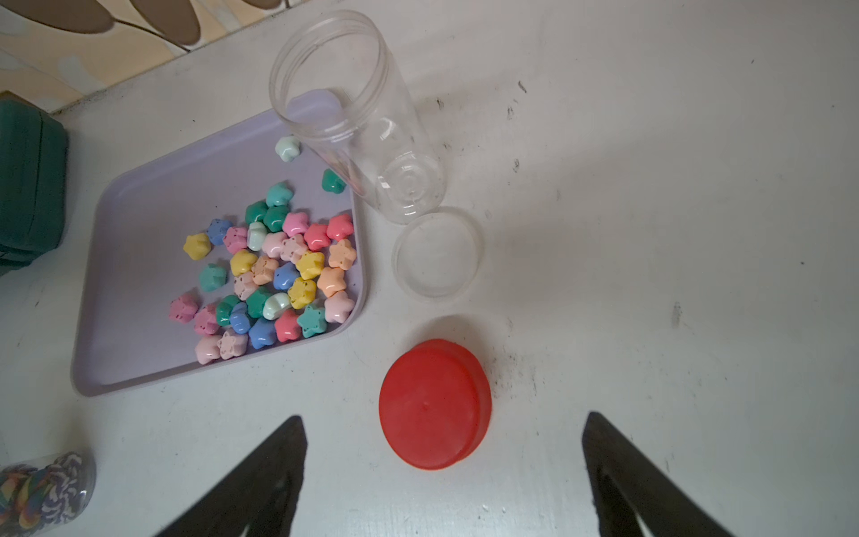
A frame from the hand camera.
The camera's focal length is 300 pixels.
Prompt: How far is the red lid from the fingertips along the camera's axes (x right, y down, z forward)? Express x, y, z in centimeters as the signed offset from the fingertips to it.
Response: -0.2, 2.9, 8.6

